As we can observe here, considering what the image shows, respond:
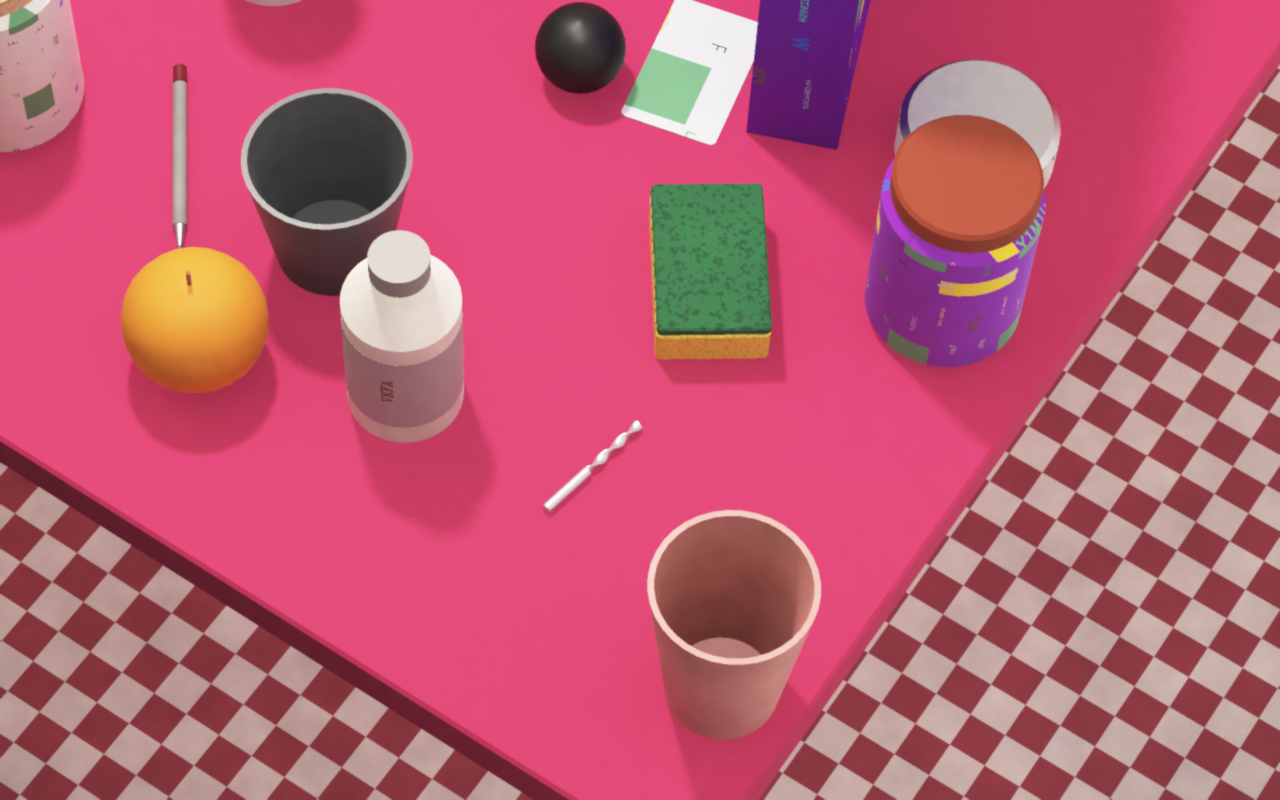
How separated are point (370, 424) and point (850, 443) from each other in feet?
0.797

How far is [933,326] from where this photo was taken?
1713mm

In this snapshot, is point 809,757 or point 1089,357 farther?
point 1089,357

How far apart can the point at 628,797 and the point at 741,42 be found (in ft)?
1.478

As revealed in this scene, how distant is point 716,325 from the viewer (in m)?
1.724

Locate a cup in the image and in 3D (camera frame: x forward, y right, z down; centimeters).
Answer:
(326, 181), at (177.5, -16.3, -11.4)

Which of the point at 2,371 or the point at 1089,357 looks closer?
the point at 2,371

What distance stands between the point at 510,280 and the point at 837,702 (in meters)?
0.837

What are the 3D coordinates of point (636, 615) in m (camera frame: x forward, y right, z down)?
(1.673, -0.002, 0.106)

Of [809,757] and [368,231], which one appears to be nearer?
[368,231]

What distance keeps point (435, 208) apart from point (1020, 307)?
311 mm

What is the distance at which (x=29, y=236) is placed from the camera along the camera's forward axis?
69.82 inches

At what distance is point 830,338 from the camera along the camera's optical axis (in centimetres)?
175.8

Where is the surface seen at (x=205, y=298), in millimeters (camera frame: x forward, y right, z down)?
(1679, -214, -50)

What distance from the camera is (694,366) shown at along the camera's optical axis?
1.747 meters

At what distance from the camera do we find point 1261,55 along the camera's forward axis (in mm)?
1860

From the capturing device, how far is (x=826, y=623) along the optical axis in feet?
5.493

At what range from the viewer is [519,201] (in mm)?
1795
